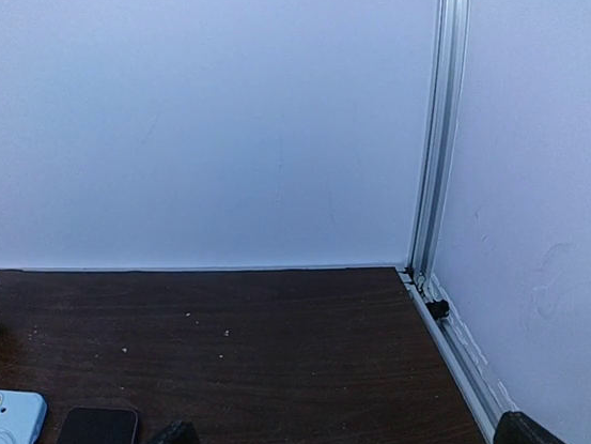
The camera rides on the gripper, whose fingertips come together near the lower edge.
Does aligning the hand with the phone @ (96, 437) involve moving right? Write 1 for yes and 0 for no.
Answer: 0
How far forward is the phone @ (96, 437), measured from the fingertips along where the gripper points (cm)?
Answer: 7.5
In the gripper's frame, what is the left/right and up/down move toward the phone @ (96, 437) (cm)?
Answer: 19.7 left, then 13.9 down
